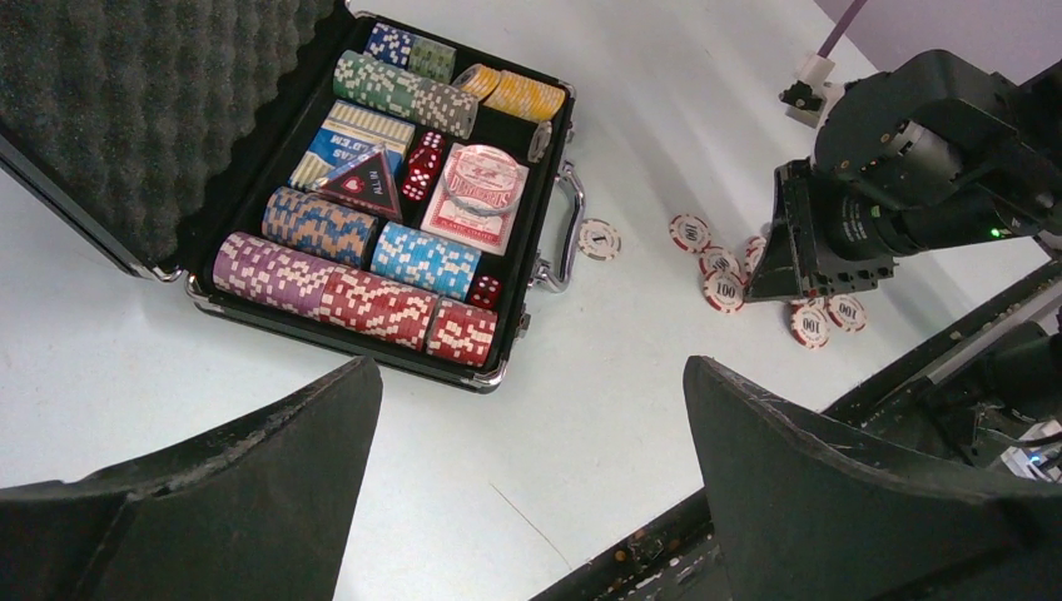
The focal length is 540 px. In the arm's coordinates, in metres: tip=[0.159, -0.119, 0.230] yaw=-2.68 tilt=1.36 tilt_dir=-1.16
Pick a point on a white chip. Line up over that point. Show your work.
White chip: pixel (599, 237)
Where the gripper would land: (448, 484)
Error right in the image ~ 0.113 m
Error up in the image ~ 0.206 m
Image right, in the arm's axes = (cos(yaw), sin(yaw)) = (cos(-2.68), sin(-2.68)) = (-0.895, -0.445)
Image up, in the arm's axes = (-sin(yaw), cos(yaw)) = (0.445, -0.895)
Move = error right * image right + error up * image up = 0.113 * (-0.895, -0.445) + 0.206 * (0.445, -0.895) = (-0.009, -0.235) m
Target = tip + move = (0.159, -0.119) + (-0.009, -0.235) = (0.150, -0.354) m
Distance to move = sqrt((-0.009)**2 + (-0.235)**2) = 0.235 m
Already lined up (within 0.02 m)? 0.235 >= 0.02, so no
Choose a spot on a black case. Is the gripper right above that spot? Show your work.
Black case: pixel (267, 150)
Where the gripper would land: (448, 484)
Error right in the image ~ -0.147 m
Error up in the image ~ 0.213 m
Image right, in the arm's axes = (cos(yaw), sin(yaw)) = (cos(-2.68), sin(-2.68)) = (-0.895, -0.445)
Image up, in the arm's axes = (-sin(yaw), cos(yaw)) = (0.445, -0.895)
Move = error right * image right + error up * image up = -0.147 * (-0.895, -0.445) + 0.213 * (0.445, -0.895) = (0.226, -0.125) m
Target = tip + move = (0.159, -0.119) + (0.226, -0.125) = (0.385, -0.244) m
Distance to move = sqrt(0.226**2 + (-0.125)**2) = 0.258 m
Lined up (within 0.02 m)? 0.258 >= 0.02, so no
